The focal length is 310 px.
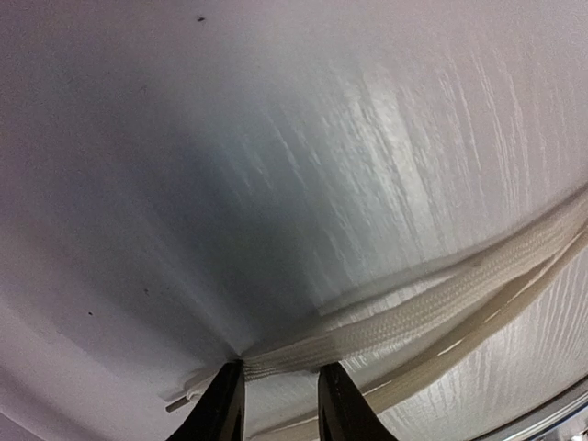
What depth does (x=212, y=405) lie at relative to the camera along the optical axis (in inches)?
2.58

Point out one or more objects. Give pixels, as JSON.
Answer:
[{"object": "lace", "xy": [441, 298]}]

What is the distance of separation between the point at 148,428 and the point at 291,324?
0.123m

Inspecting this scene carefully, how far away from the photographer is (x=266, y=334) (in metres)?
0.083

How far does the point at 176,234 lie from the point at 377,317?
5.7cm

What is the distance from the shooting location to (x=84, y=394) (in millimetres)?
113

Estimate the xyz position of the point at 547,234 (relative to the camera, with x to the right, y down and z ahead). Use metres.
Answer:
(0.076, 0.006, 0.069)

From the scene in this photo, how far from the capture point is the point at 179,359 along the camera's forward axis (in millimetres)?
91

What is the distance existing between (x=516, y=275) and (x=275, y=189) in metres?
0.078

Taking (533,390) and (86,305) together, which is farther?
(533,390)

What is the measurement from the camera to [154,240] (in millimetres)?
66

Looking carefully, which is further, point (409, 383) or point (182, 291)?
point (409, 383)

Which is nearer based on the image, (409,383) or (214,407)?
(214,407)

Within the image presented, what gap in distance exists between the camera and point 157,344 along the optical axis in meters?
0.086

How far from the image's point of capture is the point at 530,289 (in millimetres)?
82

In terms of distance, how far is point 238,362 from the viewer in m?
0.089

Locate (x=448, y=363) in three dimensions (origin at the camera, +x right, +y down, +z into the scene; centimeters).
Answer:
(6.1, 5.6, 9.8)

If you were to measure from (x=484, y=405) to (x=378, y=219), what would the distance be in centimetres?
16.5
